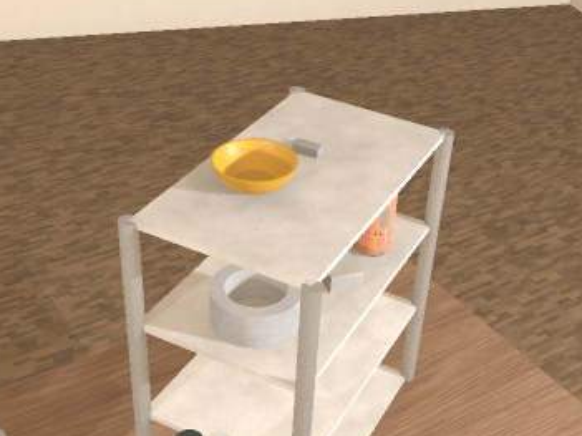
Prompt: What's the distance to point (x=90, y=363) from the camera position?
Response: 1462 millimetres.

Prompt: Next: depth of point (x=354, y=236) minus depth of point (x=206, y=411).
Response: -172 millimetres.

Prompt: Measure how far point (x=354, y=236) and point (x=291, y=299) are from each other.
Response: 120 millimetres.

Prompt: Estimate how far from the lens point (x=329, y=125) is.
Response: 1211 millimetres.

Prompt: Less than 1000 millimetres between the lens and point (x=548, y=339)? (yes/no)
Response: No.

